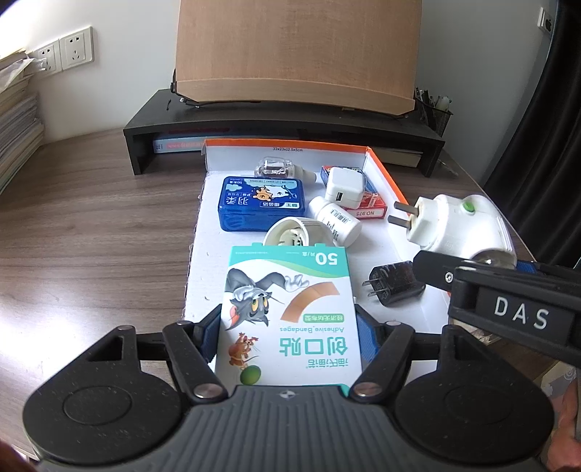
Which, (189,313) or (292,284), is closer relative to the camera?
(292,284)

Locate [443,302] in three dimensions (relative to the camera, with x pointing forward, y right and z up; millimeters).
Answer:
(213, 139, -49)

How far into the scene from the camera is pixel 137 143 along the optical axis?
1.035 feet

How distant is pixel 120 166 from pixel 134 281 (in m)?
0.239

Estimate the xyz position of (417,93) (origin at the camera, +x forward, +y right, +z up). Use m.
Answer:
(0.481, 0.284, 0.343)

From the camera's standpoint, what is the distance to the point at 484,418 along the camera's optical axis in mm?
40

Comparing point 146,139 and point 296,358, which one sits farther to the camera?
point 146,139

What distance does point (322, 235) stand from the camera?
0.724 ft

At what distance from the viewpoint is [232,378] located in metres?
0.109

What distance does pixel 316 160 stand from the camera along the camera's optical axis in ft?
1.184

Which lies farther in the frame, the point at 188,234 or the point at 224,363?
the point at 188,234

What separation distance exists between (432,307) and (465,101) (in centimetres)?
62.6

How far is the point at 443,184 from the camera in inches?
16.57

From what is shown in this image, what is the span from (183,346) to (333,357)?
66 mm

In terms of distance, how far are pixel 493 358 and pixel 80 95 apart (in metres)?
0.706

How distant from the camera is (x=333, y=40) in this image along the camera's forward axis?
31.9 cm

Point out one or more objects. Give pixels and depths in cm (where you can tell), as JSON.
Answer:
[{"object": "clear refill bottle", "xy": [276, 167]}, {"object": "green-and-white bandage box", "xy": [291, 312], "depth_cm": 12.8}, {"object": "orange-rimmed white tray", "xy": [382, 173], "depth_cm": 32.1}, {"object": "white USB charger", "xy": [343, 187], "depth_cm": 28.3}, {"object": "red card box", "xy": [367, 209], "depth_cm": 30.9}, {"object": "black charger", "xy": [394, 281], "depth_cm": 23.4}]

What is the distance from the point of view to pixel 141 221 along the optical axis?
0.283 metres
